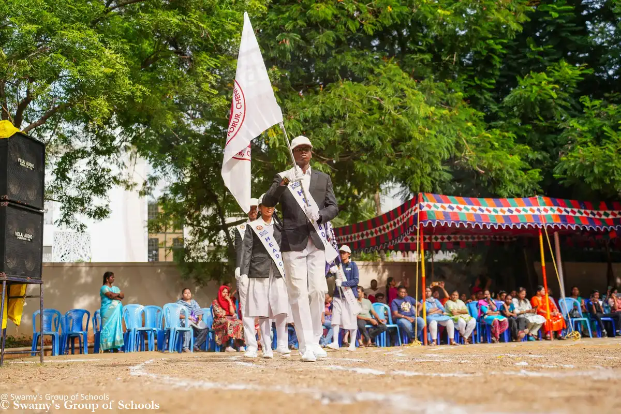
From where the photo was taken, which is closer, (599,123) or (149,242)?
(599,123)

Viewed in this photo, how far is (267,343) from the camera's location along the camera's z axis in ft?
28.8

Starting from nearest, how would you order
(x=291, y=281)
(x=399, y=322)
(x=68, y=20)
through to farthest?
(x=291, y=281), (x=68, y=20), (x=399, y=322)

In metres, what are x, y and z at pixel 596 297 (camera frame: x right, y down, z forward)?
(6.44, 2.03, 16.31)

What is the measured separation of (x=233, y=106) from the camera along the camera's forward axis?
752cm

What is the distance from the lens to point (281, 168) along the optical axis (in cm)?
1458

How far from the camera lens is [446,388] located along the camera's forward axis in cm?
387

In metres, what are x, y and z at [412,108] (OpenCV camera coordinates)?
(2.01, -1.95, 14.37)

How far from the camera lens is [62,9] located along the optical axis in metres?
10.5

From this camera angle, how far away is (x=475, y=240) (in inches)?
703

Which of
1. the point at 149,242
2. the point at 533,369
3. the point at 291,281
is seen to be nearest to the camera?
the point at 533,369

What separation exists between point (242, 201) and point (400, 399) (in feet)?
13.8

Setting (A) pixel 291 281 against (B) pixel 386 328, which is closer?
(A) pixel 291 281

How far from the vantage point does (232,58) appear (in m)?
13.5

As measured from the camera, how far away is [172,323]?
1330 cm

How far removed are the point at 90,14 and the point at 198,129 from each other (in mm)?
4512

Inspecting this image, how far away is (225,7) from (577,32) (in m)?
9.86

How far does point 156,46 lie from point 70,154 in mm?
4476

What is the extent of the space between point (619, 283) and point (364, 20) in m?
11.0

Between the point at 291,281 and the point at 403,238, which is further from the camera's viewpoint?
the point at 403,238

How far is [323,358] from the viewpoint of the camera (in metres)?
7.55

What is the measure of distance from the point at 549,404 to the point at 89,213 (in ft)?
47.8

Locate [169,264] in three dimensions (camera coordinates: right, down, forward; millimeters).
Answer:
(-3375, 1386, 17438)
